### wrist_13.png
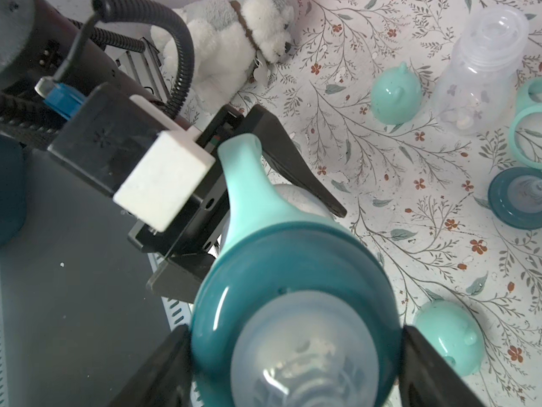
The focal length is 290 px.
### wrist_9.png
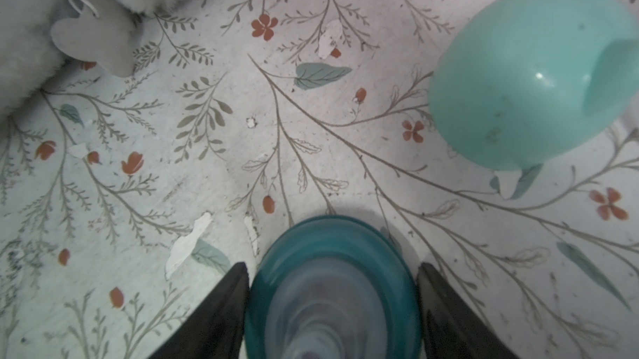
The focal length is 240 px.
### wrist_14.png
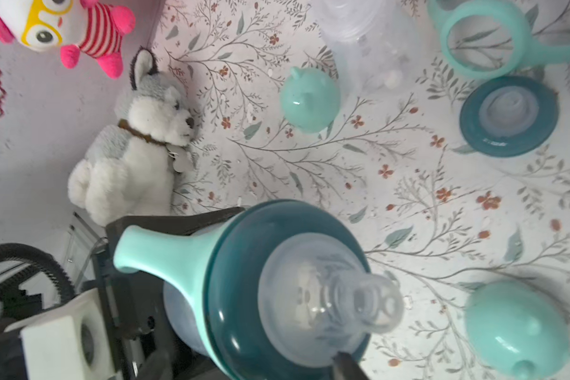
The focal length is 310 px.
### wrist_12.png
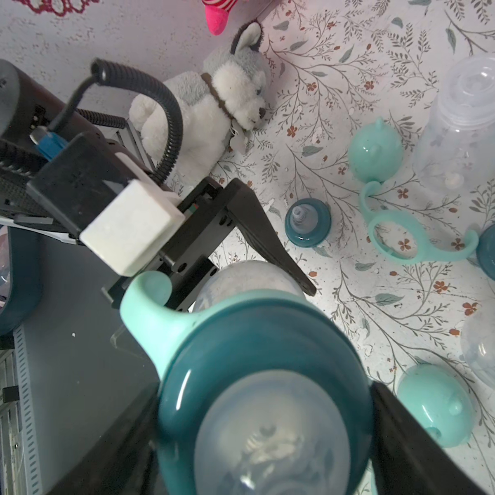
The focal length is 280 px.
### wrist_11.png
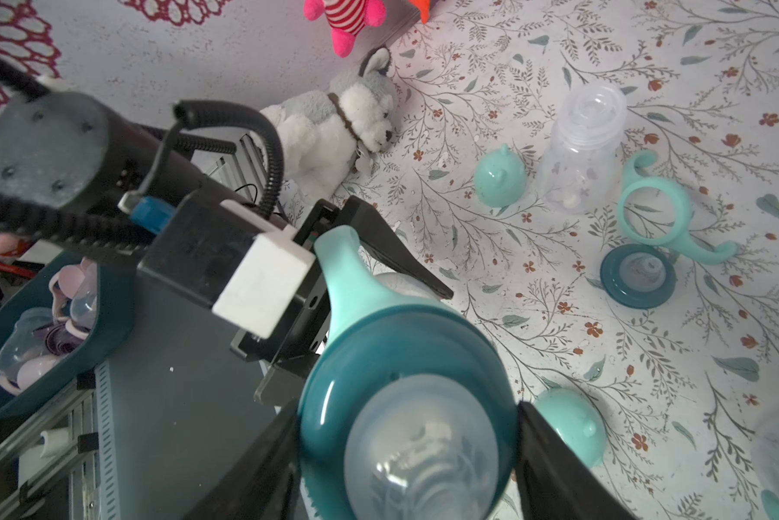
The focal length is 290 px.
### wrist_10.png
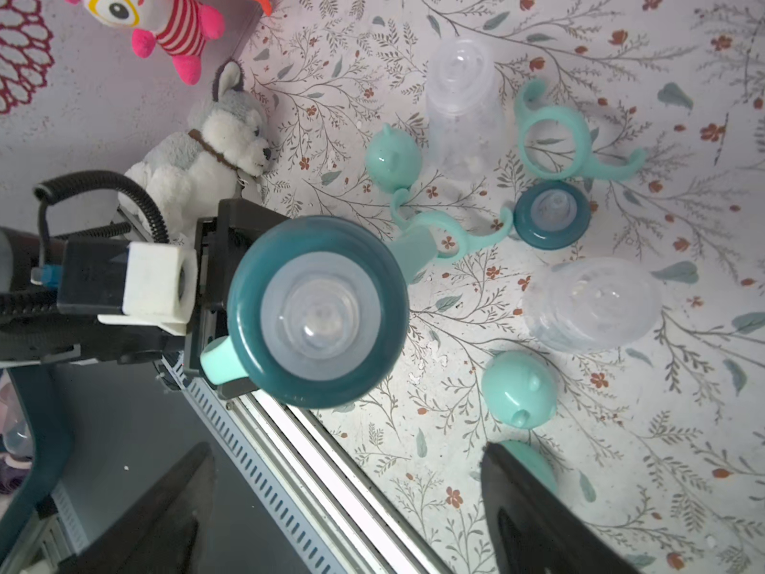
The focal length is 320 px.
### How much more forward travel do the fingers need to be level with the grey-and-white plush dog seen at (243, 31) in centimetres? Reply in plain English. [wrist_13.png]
42.1 centimeters more.

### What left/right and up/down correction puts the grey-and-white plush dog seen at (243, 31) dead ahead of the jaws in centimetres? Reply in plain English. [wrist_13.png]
8.4 centimeters to the left and 8.3 centimeters up in the end effector's frame.

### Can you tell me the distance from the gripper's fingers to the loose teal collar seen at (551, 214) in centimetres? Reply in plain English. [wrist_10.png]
Estimated at 31.3 centimeters.

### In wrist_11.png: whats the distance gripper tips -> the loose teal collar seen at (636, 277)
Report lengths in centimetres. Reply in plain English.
Estimated at 32.1 centimeters.

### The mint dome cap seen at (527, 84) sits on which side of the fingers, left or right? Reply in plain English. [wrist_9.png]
Looks like right.

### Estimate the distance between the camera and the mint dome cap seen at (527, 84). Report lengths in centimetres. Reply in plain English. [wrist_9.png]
Approximately 7.9 centimeters.

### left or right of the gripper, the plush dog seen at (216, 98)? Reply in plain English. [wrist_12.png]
Left, I think.

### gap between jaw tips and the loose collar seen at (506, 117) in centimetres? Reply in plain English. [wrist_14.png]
About 28.9 centimeters.

